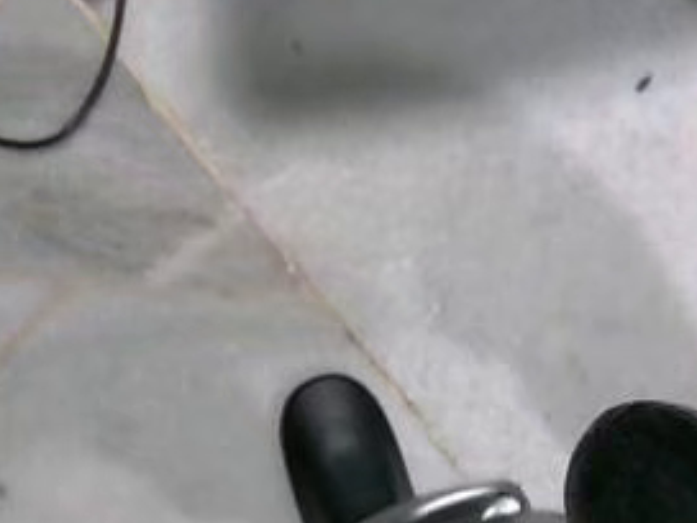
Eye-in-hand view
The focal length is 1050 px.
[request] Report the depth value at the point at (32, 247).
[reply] Roughly 0.618m.
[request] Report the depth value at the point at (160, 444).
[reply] Roughly 0.616m.
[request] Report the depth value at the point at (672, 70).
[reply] Roughly 0.674m.
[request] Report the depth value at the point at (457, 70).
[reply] Roughly 0.656m.
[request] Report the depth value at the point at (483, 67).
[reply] Roughly 0.658m.
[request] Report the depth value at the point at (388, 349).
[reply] Roughly 0.638m.
